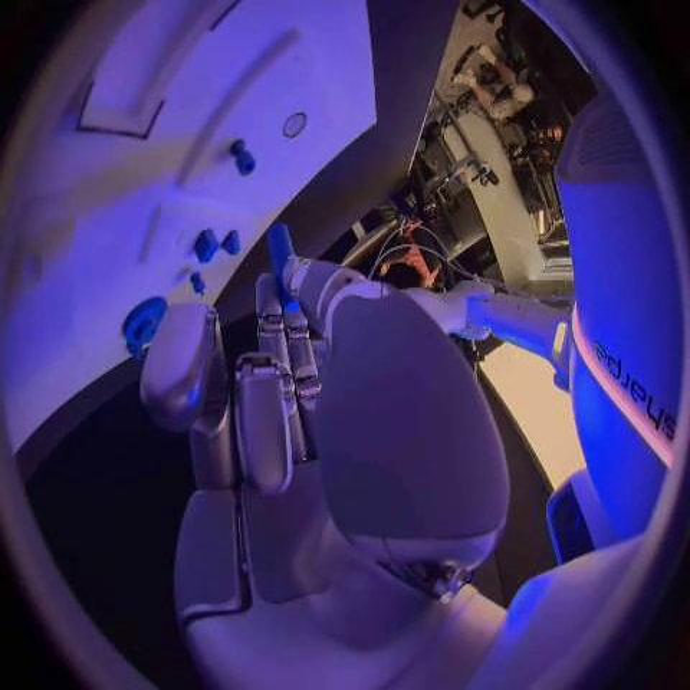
What's the camera's distance to the spot at pixel (213,183)? Measure in inches. Digits only.
Answer:
4.4
From the camera, how far is the spot at pixel (184,229)? Measure in inches. Digits only.
Answer:
4.9
how far the spot at pixel (338,157) from the spot at pixel (193,171)
Measure in inches. Digits only.
Answer:
7.0
